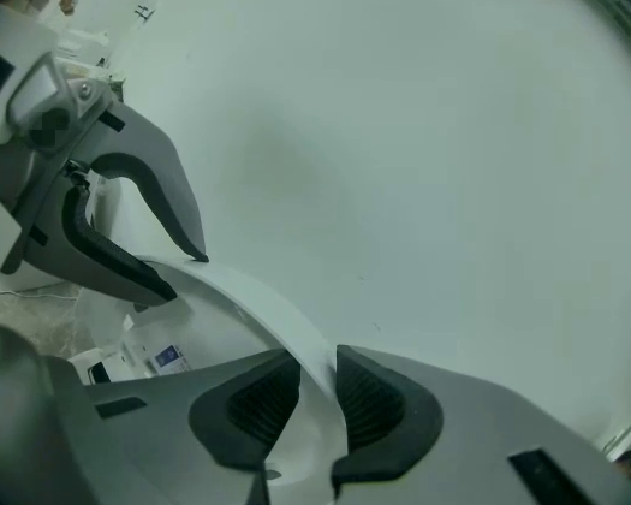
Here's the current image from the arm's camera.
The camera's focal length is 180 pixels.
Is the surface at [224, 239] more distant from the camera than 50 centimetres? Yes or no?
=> No
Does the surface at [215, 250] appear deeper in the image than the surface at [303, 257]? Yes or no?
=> Yes
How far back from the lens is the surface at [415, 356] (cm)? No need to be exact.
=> 22 centimetres
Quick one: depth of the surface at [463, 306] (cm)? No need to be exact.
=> 19 centimetres
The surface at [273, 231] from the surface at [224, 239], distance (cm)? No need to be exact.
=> 10 centimetres
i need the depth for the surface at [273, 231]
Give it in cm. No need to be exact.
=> 26 centimetres
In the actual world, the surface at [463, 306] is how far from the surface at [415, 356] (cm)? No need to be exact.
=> 10 centimetres
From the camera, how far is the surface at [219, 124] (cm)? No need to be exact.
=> 28 centimetres
